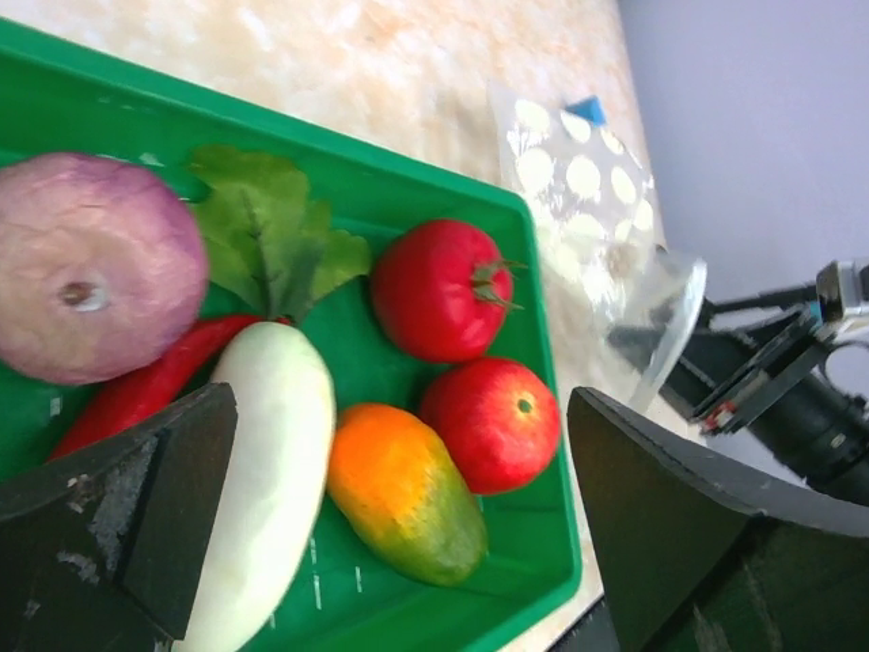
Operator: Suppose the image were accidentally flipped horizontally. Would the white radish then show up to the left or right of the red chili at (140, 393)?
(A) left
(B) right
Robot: A
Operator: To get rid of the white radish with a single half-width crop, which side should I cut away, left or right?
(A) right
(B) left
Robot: B
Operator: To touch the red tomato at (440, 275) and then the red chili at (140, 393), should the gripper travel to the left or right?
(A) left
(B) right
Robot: A
